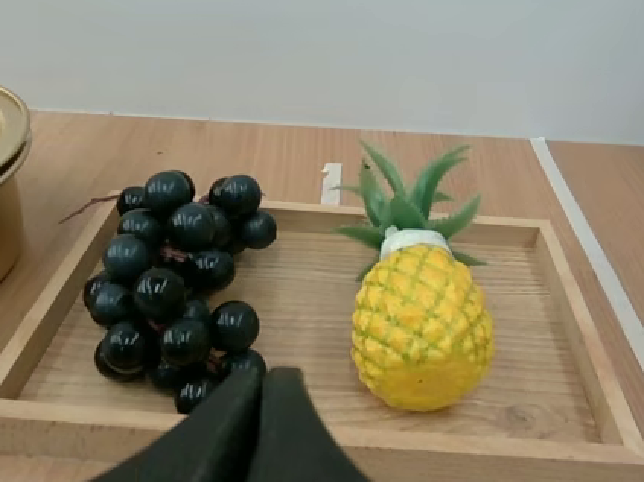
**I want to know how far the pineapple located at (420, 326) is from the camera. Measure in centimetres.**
~22.0 cm

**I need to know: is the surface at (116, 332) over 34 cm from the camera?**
nope

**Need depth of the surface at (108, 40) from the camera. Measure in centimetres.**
~45.6 cm

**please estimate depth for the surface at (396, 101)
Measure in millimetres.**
~469 mm

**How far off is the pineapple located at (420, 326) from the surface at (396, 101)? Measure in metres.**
~0.288 m

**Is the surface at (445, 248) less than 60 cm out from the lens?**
yep

